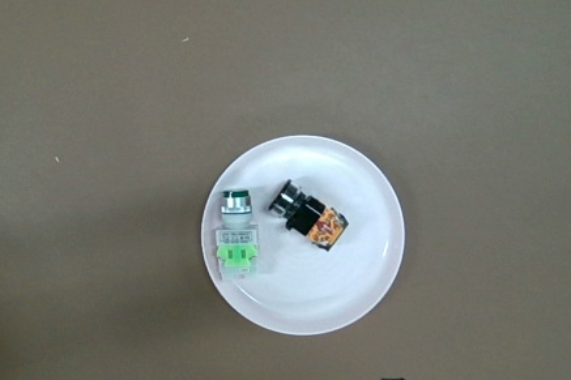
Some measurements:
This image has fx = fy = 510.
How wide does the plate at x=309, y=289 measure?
Looks like 18.6 cm.
